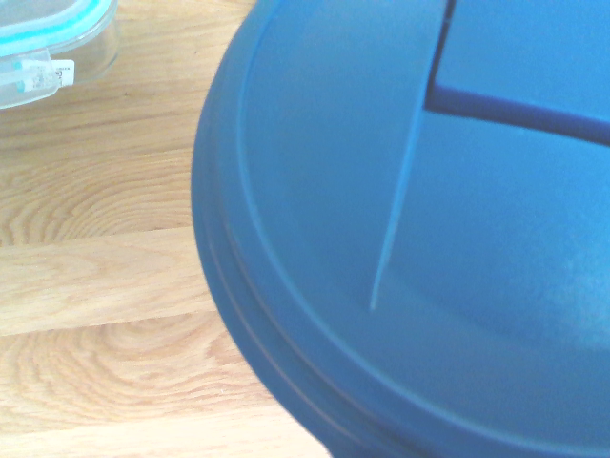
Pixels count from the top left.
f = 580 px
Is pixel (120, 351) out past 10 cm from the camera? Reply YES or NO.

YES

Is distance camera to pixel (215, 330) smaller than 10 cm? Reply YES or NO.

NO

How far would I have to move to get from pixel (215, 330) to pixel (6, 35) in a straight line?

19 cm

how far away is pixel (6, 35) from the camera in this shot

30 cm

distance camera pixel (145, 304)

31 cm

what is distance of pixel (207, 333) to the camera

31 cm

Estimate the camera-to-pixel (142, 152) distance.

35 cm

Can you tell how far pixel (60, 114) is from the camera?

36 cm

